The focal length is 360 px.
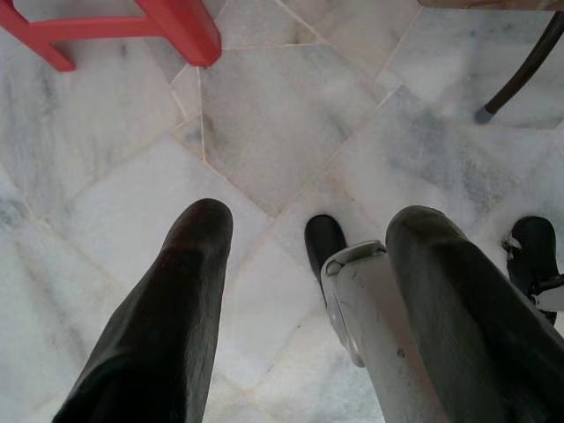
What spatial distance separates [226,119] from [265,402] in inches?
20.98

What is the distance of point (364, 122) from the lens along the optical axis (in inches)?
25.69

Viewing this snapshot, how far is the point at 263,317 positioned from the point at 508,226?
469mm

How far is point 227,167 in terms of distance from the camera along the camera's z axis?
673mm

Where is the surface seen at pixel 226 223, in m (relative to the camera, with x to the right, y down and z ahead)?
(-0.016, 0.003, 0.101)

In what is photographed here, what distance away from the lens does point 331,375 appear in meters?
0.655

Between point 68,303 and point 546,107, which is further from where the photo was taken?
point 68,303

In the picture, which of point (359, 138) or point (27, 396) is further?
point (27, 396)

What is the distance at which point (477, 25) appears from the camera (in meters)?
0.638

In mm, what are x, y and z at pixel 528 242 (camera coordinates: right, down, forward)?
(411, 51, 597)

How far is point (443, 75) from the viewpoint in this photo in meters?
0.642

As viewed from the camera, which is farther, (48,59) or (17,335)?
(17,335)

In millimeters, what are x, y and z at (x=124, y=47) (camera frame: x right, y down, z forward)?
(-305, -319, 691)

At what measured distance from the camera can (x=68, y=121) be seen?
27.68 inches

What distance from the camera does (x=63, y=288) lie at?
0.706 meters

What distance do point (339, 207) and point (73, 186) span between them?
51.7cm

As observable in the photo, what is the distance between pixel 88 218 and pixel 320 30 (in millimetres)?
569

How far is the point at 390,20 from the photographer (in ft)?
2.132

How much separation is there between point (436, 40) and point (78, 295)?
82.9 centimetres

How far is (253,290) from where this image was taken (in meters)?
0.668

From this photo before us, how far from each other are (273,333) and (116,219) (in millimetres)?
370
